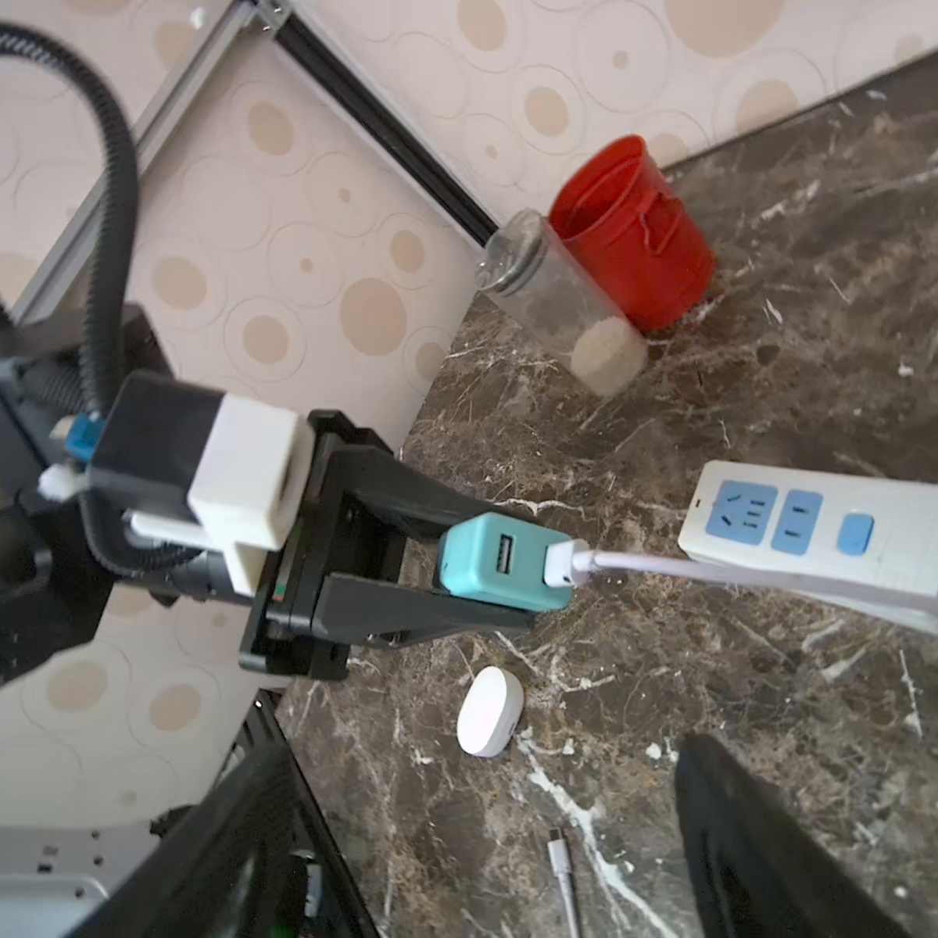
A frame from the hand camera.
The white bluetooth headset seen at x=489, y=712 width in cm?
About 4.4 cm.
Depth of the white bluetooth headset seen at x=489, y=712 from the viewer in cm?
About 38.4 cm.
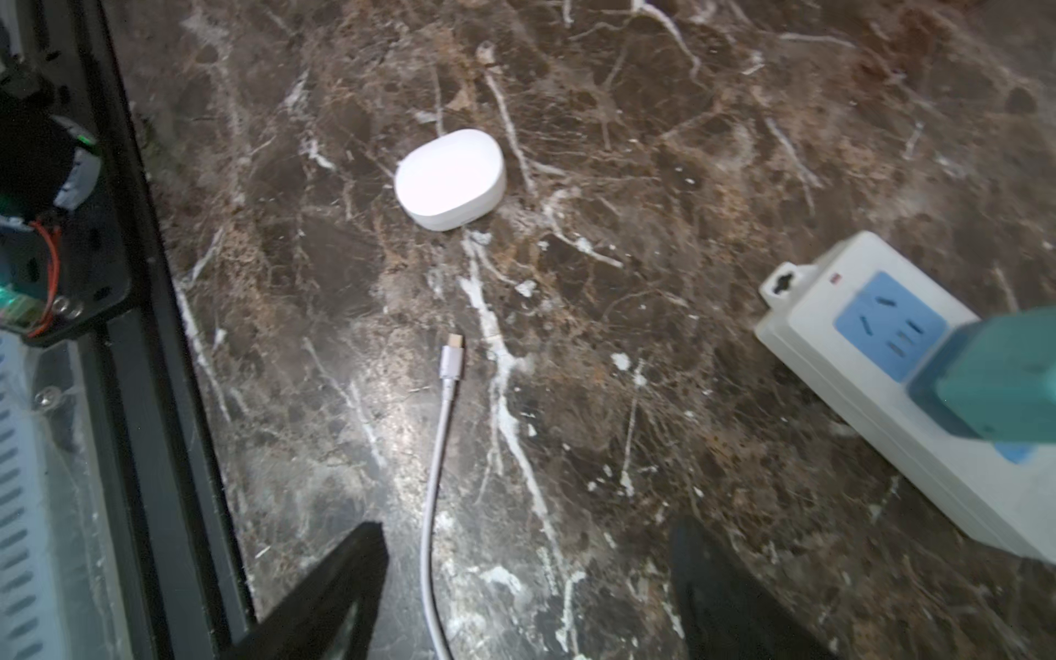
The headset seen at x=450, y=177 width in cm?
About 5.9 cm.
Depth of the table seen at x=715, y=143 from the viewer in cm?
About 21.4 cm.
